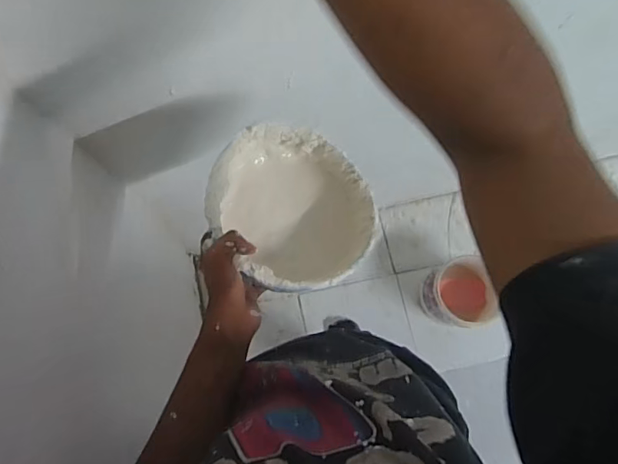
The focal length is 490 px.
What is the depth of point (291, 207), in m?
0.516
